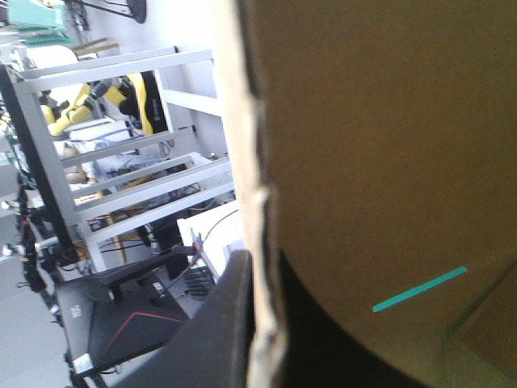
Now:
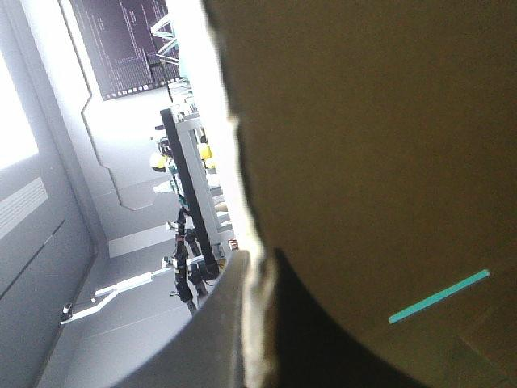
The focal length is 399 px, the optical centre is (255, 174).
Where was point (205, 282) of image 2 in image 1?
[61, 268]
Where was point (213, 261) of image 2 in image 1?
[71, 245]
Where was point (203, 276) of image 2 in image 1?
[59, 262]
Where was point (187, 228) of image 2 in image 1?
[30, 207]
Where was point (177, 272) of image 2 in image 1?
[25, 260]
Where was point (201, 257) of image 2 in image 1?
[53, 240]
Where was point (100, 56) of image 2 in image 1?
out of view
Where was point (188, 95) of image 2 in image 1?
[20, 46]
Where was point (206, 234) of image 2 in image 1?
[60, 214]
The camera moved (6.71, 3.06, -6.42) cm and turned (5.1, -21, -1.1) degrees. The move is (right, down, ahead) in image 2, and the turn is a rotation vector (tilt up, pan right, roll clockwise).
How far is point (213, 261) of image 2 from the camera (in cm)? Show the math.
Same point in image 1: (71, 245)
Lens distortion: small
With the camera's turn undone = (71, 245) rotated by (-5.1, 21, 1.1) degrees = (226, 272)
Disparity in x = 226 − 213 = 13 px
Pixels from centre = 226 − 255 = -29 px
Depth = (focal length × move right − pixels from centre × move ahead) / disparity = (399 × 6.71 − (-29) × (-6.42)) / 13 = (2677.29 − 186.18) / 13 = 2491.11 / 13 = 191.6 cm
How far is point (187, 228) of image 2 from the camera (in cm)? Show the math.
Same point in image 1: (30, 207)
Lens distortion: small
With the camera's turn undone = (30, 207) rotated by (-5.1, 21, 1.1) degrees = (194, 235)
Disparity in x = 194 − 187 = 7 px, too small to triangulate
Depth ≈ 242.3 cm
